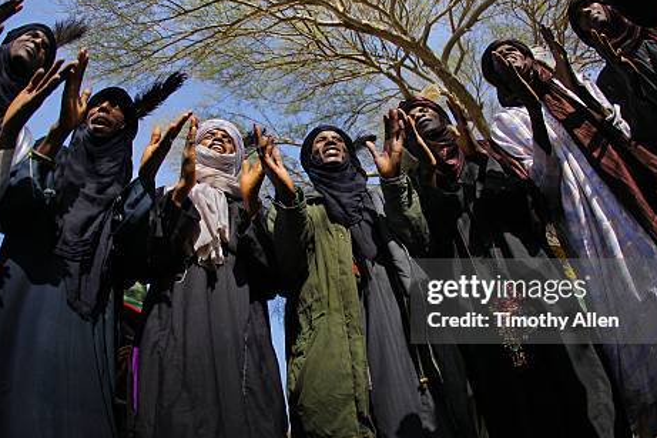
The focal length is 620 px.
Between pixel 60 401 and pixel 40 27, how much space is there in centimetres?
166

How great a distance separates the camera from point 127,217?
8.04ft

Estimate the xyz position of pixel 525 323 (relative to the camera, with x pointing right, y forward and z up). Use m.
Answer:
(0.80, 2.54, -0.42)

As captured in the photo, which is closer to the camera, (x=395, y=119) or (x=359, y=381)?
(x=359, y=381)

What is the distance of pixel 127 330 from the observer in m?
3.26

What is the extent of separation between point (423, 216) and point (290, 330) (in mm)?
769

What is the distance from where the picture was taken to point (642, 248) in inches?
95.2

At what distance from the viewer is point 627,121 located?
2.78 meters

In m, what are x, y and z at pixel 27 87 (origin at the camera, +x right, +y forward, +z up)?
(-1.13, 2.35, 0.49)

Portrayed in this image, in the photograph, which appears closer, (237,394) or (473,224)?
(237,394)

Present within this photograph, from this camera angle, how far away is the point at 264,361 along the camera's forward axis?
2.48 meters

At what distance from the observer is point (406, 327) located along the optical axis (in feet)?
8.61

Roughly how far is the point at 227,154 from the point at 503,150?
4.38 feet

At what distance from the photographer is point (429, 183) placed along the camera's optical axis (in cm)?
271

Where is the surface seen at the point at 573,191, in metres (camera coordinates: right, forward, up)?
(1.03, 2.62, 0.11)

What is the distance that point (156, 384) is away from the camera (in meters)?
2.33

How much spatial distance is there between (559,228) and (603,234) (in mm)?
209

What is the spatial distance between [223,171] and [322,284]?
85 cm

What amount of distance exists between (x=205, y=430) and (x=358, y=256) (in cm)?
99

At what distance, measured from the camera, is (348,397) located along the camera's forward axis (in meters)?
2.34
